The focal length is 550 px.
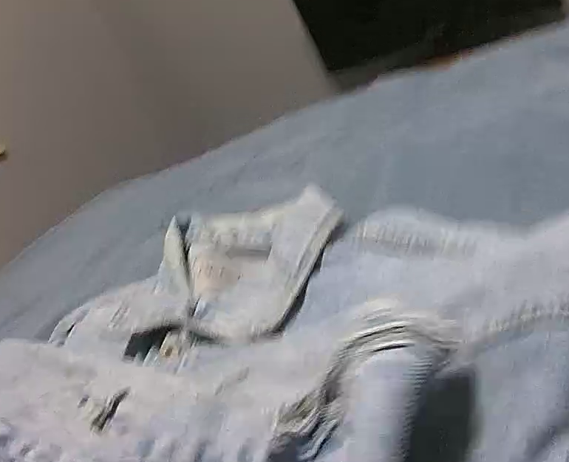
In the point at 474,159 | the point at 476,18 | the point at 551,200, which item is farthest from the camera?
the point at 476,18

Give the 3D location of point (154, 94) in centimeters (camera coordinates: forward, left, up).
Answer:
(229.6, 56.4, 59.9)

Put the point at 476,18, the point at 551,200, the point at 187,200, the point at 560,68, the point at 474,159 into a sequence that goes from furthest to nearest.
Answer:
the point at 476,18
the point at 187,200
the point at 560,68
the point at 474,159
the point at 551,200

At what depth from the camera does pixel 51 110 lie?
6.737 ft

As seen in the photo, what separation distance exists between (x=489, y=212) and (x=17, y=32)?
2202 mm

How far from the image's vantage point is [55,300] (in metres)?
0.601

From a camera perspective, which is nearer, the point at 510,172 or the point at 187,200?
the point at 510,172

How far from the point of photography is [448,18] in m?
1.454

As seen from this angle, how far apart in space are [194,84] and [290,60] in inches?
17.88

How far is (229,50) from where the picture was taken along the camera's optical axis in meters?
2.024

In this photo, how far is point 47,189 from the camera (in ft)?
6.588

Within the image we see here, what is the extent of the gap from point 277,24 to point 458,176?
1.659m

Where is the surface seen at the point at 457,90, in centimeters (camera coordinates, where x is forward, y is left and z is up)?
(56.3, -18.3, 15.7)

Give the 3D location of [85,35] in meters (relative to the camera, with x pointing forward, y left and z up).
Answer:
(2.193, 0.873, 0.876)

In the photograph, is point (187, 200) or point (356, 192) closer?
point (356, 192)

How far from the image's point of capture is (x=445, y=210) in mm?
349

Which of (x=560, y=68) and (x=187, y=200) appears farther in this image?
(x=187, y=200)

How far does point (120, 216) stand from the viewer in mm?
833

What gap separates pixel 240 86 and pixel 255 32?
0.229 metres

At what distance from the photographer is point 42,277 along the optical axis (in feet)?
2.469

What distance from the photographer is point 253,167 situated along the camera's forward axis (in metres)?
0.666

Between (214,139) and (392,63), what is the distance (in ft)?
2.943

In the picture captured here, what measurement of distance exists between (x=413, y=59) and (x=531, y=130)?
127.7cm
